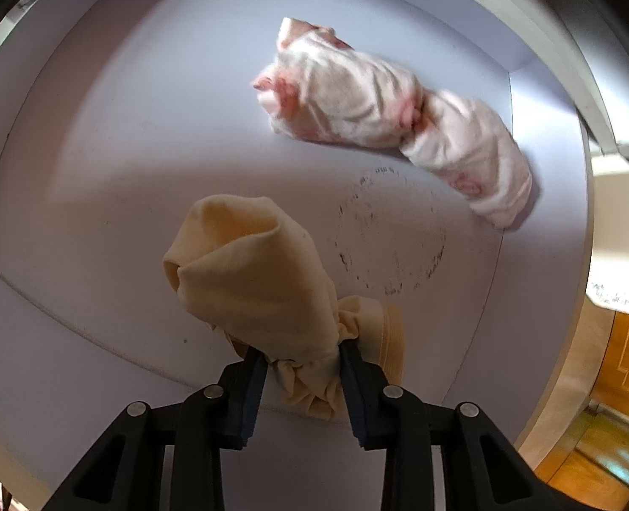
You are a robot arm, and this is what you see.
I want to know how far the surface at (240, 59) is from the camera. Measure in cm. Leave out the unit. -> 15.7
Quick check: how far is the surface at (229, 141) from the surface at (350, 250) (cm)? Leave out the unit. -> 11.0
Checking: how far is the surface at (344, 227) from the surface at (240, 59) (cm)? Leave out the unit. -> 15.7
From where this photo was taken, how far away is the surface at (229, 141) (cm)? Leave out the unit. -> 15.9
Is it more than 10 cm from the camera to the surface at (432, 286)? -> Yes
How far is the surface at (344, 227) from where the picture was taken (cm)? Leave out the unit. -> 17.0
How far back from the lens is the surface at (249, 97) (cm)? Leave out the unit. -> 16.0
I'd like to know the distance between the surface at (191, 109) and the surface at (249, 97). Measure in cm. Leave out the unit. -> 4.3
